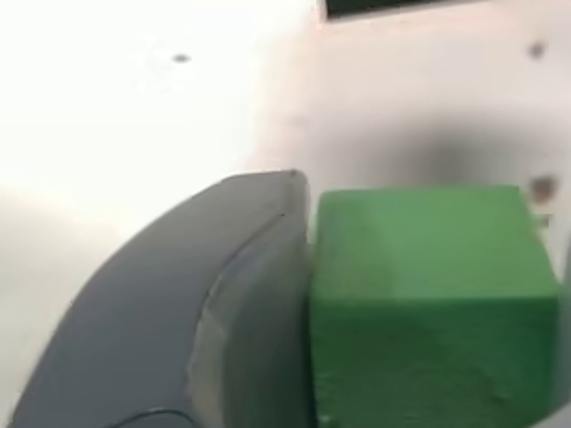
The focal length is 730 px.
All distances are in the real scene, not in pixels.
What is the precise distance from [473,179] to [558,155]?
0.033 metres

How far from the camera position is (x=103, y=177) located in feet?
0.936

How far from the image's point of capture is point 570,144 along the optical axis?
0.274 metres

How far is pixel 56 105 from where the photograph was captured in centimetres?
27.2

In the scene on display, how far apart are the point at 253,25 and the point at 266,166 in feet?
0.176

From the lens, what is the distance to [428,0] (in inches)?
9.91

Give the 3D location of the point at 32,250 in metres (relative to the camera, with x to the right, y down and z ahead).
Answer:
(-0.104, 0.015, 0.301)

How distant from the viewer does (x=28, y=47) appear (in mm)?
263

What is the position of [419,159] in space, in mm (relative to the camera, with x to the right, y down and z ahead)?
(51, -21, 279)

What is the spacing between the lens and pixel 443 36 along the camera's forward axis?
257 millimetres

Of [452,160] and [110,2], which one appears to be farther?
[452,160]

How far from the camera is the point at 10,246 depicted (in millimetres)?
301

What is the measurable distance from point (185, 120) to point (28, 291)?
10.6 centimetres

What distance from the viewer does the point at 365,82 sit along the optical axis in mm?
266

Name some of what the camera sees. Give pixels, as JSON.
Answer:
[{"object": "green cube", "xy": [432, 324]}]

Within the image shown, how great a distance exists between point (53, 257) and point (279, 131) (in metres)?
0.110
